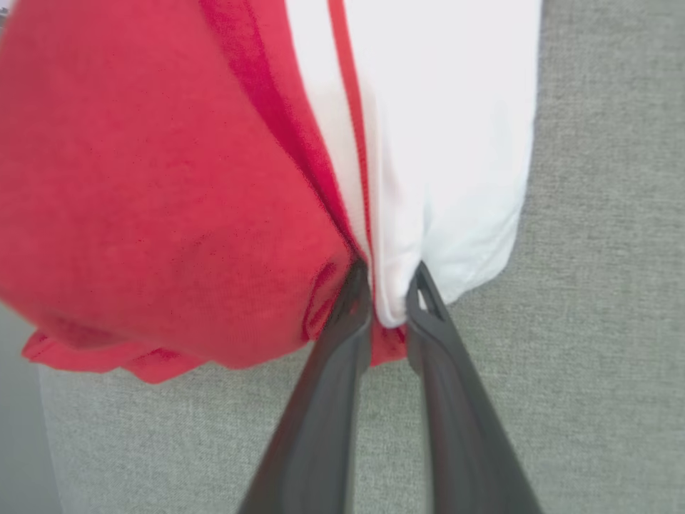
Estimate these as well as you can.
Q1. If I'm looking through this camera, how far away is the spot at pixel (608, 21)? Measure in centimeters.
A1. 11 cm

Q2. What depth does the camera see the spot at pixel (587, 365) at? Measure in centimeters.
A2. 12 cm

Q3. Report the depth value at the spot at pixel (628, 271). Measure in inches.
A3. 5 in

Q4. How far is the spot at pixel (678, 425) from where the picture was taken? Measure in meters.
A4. 0.12 m

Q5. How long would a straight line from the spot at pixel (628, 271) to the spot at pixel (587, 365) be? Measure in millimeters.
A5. 38 mm

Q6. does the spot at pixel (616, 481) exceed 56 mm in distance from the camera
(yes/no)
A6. yes

